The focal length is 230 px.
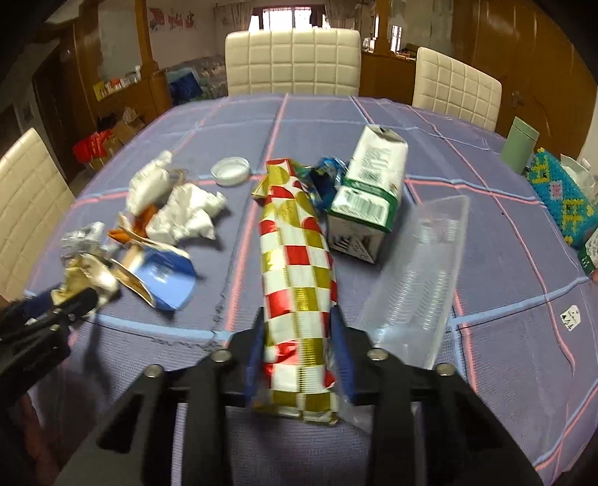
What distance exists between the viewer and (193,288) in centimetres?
14.6

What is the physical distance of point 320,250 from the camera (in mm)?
127

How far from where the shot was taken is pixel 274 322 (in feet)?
0.334

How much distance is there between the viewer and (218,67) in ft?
10.983

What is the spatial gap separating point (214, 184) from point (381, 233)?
0.572ft

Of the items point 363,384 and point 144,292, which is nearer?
point 363,384

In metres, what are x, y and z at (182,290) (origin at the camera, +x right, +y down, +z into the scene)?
(-0.081, 0.025, 0.144)

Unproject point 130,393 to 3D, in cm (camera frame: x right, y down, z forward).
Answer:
(-5.5, 4.6, 5.0)

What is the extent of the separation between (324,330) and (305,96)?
511 millimetres

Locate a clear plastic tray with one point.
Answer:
[419, 277]

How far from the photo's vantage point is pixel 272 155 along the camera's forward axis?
0.252m

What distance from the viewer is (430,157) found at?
26.5 centimetres

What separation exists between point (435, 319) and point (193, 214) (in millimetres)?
192

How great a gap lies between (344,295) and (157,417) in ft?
0.406

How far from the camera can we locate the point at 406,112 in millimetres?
397

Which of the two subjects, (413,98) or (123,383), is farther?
(413,98)

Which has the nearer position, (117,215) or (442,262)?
(442,262)

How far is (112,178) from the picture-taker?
0.252m
